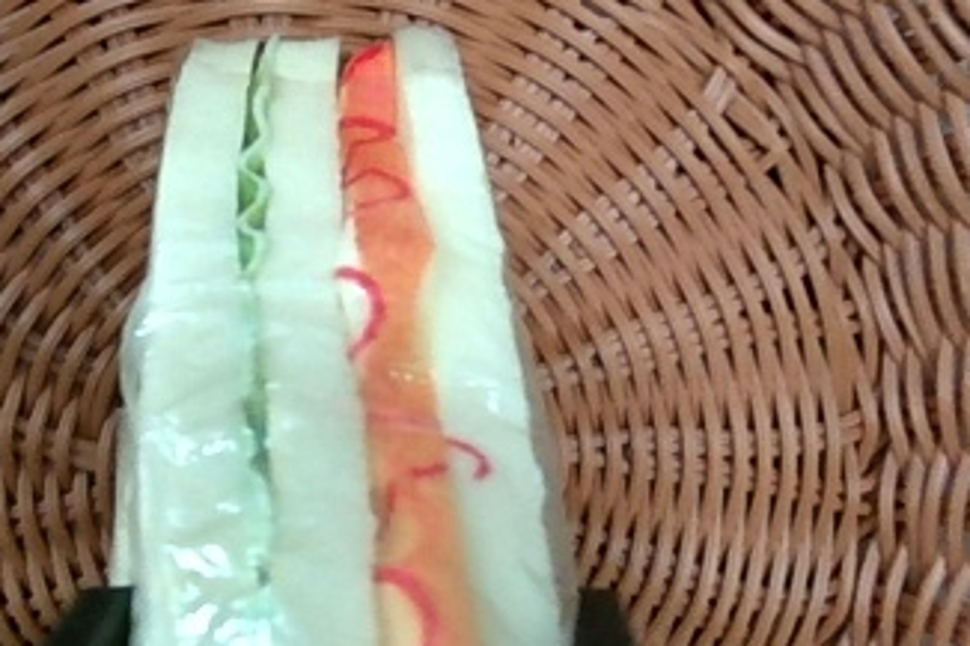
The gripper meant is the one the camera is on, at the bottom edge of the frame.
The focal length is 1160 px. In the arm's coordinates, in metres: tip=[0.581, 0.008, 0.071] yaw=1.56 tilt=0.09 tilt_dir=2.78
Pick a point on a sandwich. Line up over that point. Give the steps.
Sandwich: pixel (340, 522)
Spot straight below the gripper: (360, 638)
Error right in the picture ≈ -0.001 m
Error up in the picture ≈ 0.025 m
Picture right, in the arm's axes = (cos(yaw), sin(yaw)) = (cos(1.56), sin(1.56)) = (0.011, 1.000)
Picture up, in the arm's axes = (-sin(yaw), cos(yaw)) = (-1.000, 0.011)
Move = error right · picture right + error up · picture up = -0.001 · (0.011, 1.000) + 0.025 · (-1.000, 0.011) = (-0.025, -0.001) m
Target = tip + move = (0.581, 0.008) + (-0.025, -0.001) = (0.556, 0.007) m
Distance to move = √((-0.025)² + (-0.001)²) = 0.025 m
Lined up before the move (within 0.02 m)? 0.025 ≥ 0.02, so no
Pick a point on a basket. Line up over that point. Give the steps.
Basket: pixel (882, 135)
Spot straight below the gripper: (360, 638)
Error right in the picture ≈ 0.093 m
Error up in the picture ≈ 0.072 m
Picture right, in the arm's axes = (cos(yaw), sin(yaw)) = (cos(1.56), sin(1.56)) = (0.011, 1.000)
Picture up, in the arm's axes = (-sin(yaw), cos(yaw)) = (-1.000, 0.011)
Move = error right · picture right + error up · picture up = 0.093 · (0.011, 1.000) + 0.072 · (-1.000, 0.011) = (-0.071, 0.094) m
Target = tip + move = (0.581, 0.008) + (-0.071, 0.094) = (0.510, 0.102) m
Distance to move = √((-0.071)² + 0.094²) = 0.118 m
Lined up before the move (within 0.02 m)? 0.118 ≥ 0.02, so no
